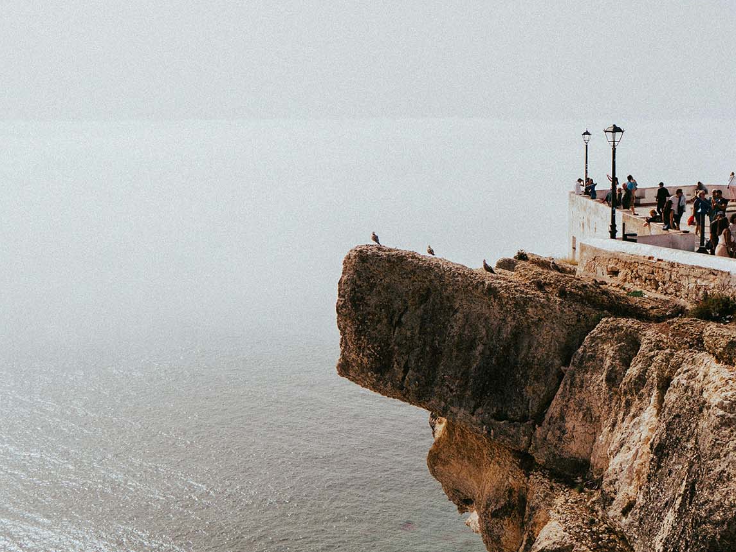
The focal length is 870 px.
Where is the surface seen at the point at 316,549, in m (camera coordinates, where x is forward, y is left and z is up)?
(25.59, 1.51, -7.98)

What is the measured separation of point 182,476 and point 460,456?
59.5ft

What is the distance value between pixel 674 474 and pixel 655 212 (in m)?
19.1

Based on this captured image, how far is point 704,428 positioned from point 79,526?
22.7 meters

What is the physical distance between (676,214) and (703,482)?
58.4ft

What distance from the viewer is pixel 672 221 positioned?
86.8 ft

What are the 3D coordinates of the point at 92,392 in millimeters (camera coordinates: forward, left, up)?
(42284, 13526, -5731)

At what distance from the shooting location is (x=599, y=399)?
12.4m

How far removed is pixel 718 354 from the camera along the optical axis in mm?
10985

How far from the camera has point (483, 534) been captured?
15150mm

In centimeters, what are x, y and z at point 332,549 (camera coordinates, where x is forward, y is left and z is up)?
(2554, 106, -793)

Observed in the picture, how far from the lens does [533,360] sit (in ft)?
44.1

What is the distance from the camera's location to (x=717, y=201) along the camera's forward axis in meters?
24.3

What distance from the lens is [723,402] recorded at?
9.76 metres

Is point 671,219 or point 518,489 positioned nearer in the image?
point 518,489

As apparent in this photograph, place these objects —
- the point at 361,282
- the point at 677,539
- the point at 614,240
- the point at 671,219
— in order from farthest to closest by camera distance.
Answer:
the point at 671,219
the point at 614,240
the point at 361,282
the point at 677,539

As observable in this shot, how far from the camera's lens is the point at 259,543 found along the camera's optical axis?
1026 inches

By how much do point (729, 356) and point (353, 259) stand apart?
5.91 meters

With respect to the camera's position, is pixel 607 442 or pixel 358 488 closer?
pixel 607 442

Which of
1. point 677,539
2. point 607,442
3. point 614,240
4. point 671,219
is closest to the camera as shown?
point 677,539

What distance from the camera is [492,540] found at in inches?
580

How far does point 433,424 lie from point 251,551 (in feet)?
36.4

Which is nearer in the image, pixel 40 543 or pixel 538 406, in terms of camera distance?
pixel 538 406
